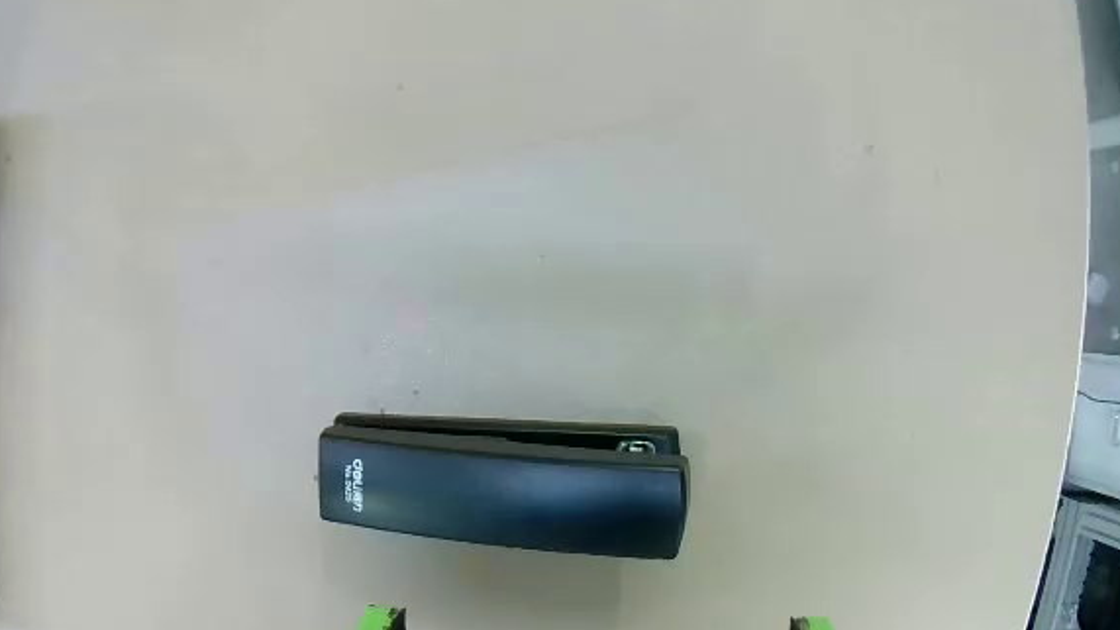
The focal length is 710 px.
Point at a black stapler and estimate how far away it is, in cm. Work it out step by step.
Location: (599, 489)
Edge pixels: (320, 478), (687, 493)
Span in the image = sqrt((687 - 320)**2 + (493 - 478)**2) = 367 px
True span ~ 9.9 cm
Depth = focal length * true span / span in the image = 710 * 9.9 / 367 = 19.2 cm
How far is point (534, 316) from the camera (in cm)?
23.0
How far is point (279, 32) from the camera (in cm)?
22.0
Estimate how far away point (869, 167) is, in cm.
21.6
